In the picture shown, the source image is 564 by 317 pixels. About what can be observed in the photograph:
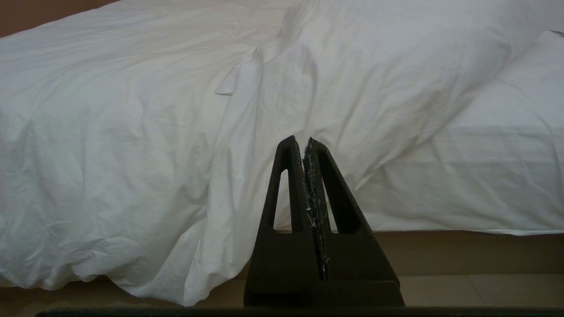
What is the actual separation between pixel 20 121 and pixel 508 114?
824 mm

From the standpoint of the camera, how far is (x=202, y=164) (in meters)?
0.46

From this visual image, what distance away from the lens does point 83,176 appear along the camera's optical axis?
0.46 m

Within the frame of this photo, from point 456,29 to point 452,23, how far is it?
0.038ft

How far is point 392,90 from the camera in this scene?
15.91 inches

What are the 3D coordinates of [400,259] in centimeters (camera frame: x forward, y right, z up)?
(73.6, 30.6, -26.4)

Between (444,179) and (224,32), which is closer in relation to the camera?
(444,179)

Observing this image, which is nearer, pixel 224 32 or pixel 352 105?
pixel 352 105

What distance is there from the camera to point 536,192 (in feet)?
1.69

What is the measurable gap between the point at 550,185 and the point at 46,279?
3.115 ft

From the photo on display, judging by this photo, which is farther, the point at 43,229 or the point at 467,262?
the point at 467,262

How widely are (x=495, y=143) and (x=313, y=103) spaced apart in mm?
331

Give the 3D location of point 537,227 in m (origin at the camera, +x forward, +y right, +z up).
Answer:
(0.564, 0.511, -0.140)

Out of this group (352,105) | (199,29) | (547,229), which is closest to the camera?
(352,105)

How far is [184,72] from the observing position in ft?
1.75

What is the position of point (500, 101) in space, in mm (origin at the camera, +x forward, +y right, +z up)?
(495, 382, 99)

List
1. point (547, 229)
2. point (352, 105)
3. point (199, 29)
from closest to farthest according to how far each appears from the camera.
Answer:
point (352, 105) → point (547, 229) → point (199, 29)

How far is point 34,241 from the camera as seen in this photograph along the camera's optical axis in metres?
0.50

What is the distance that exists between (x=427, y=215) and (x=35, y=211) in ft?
2.35

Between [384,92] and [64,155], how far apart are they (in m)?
0.52

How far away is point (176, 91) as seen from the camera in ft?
1.64

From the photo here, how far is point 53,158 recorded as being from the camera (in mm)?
463

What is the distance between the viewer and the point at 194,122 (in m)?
0.47
